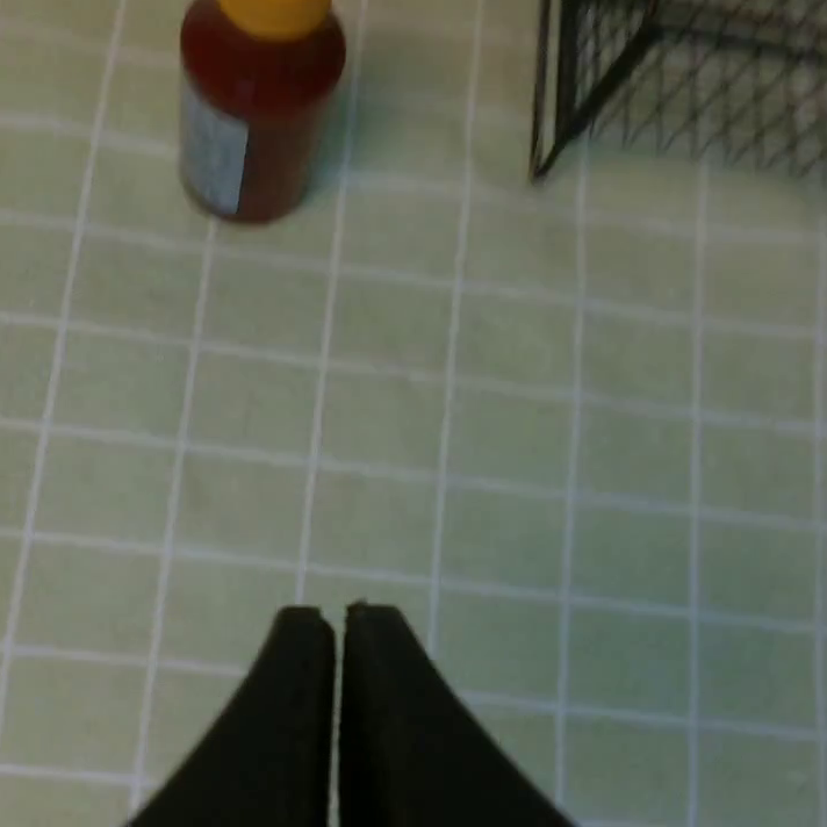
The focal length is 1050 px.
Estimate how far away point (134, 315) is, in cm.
38.4
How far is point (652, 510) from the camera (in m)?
0.389
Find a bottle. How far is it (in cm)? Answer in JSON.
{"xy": [259, 35], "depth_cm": 29.4}
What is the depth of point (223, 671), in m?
0.359
